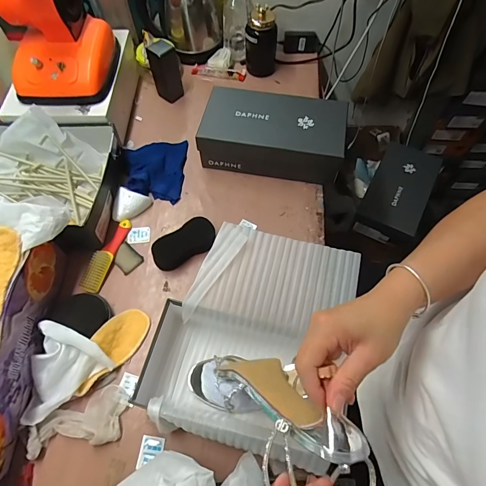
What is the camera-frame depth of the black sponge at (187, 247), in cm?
67.5
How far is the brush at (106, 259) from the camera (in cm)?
67.0
